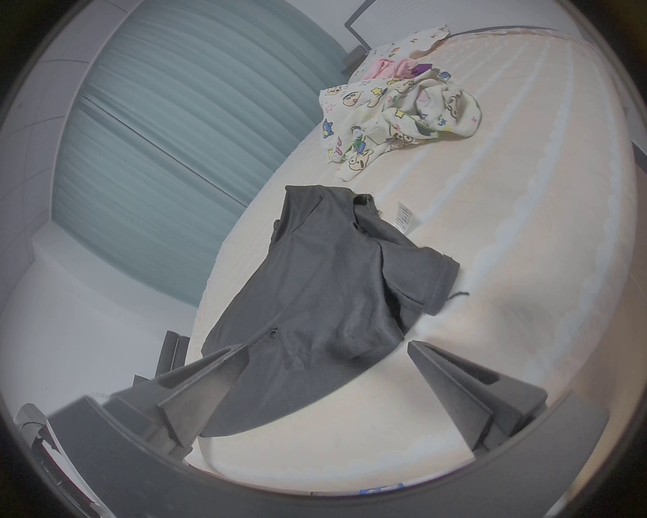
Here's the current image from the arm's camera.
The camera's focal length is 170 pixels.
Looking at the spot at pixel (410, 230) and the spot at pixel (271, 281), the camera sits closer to the spot at pixel (410, 230).
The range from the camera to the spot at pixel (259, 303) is 291 millimetres.
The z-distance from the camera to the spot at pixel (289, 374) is 164 millimetres.
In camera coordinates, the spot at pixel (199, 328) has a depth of 591 millimetres.
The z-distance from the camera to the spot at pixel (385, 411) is 97 millimetres.
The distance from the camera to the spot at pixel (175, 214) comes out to 1401 millimetres.
